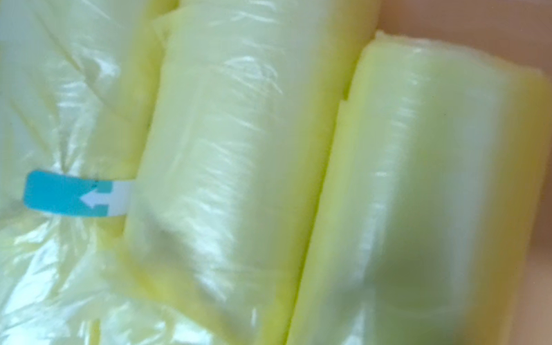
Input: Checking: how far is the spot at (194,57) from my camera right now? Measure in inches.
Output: I'd say 4.4 in.
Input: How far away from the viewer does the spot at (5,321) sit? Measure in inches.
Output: 5.7 in or so.
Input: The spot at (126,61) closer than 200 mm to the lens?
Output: yep
